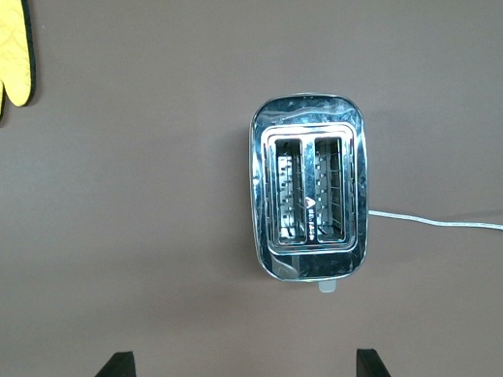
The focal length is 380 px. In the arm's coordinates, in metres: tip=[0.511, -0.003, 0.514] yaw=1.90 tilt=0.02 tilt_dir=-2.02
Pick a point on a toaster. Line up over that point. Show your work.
Toaster: at (308, 158)
Going straight down, the gripper lands at: (264, 239)
Offset right in the image ≈ 0.059 m
Offset up in the image ≈ 0.108 m
Image right, in the arm's axes = (cos(yaw), sin(yaw)) = (cos(1.90), sin(1.90)) = (-0.323, 0.946)
Image up, in the arm's axes = (-sin(yaw), cos(yaw)) = (-0.946, -0.323)
Move = offset right × image right + offset up × image up = 0.059 × (-0.323, 0.946) + 0.108 × (-0.946, -0.323) = (-0.121, 0.021) m
Goal = tip + move = (0.511, -0.003) + (-0.121, 0.021) = (0.390, 0.018) m
Length of the move = √((-0.121)² + 0.021²) = 0.123 m
Lined up already (within 0.02 m)? 0.123 ≥ 0.02, so no
